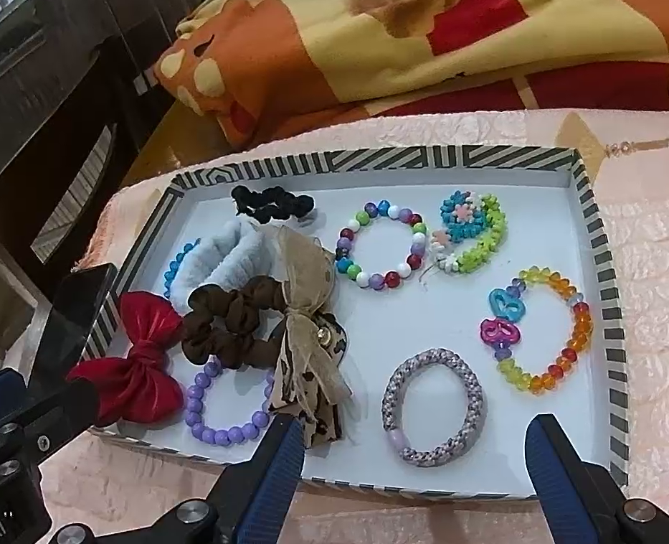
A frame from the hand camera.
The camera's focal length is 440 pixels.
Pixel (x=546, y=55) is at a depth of 29.2 centimetres.
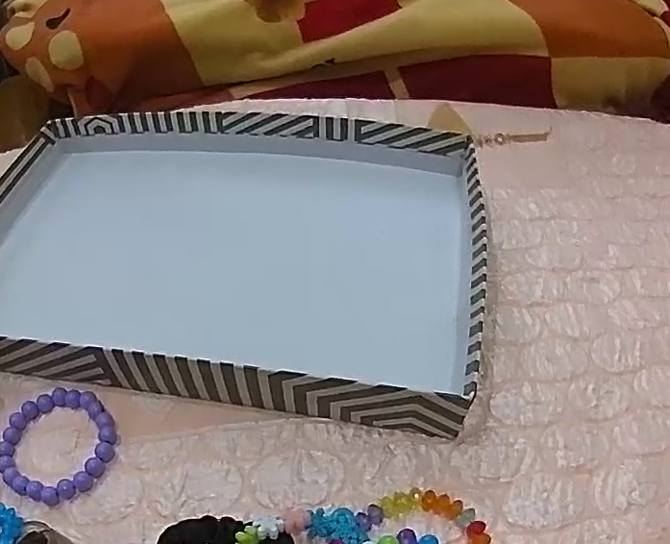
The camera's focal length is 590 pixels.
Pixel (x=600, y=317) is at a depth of 34.0 centimetres.
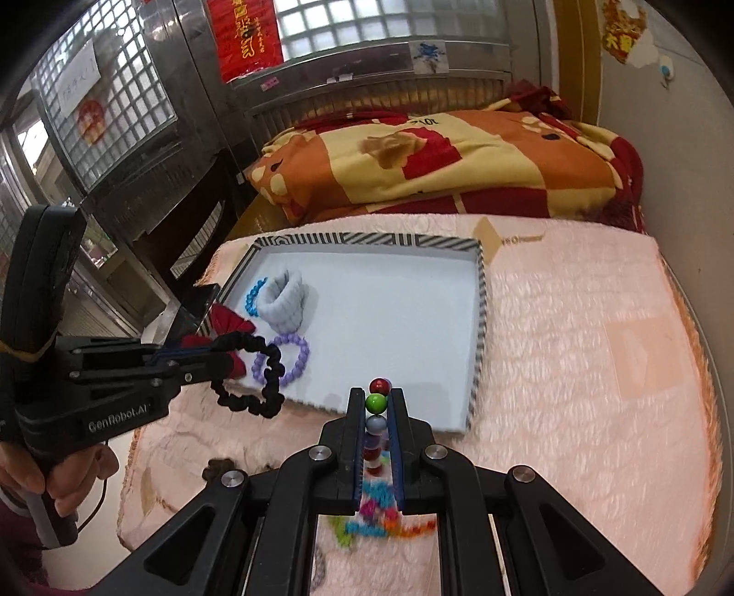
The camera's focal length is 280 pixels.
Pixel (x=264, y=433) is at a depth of 26.2 centimetres.
